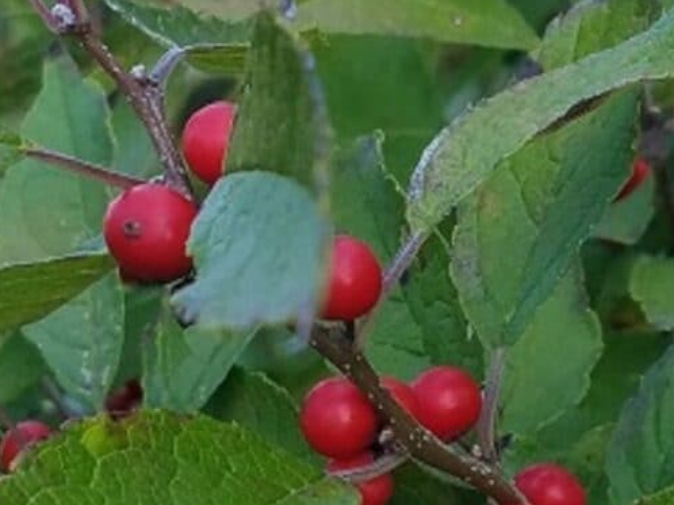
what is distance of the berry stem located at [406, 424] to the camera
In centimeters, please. 25.5 centimeters
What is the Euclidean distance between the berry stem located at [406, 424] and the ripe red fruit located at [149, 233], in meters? 0.034 meters
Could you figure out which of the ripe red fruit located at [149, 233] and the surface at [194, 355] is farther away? the surface at [194, 355]
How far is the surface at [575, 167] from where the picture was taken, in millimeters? 280 millimeters
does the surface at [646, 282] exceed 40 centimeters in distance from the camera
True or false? false
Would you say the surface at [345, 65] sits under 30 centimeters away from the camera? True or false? false
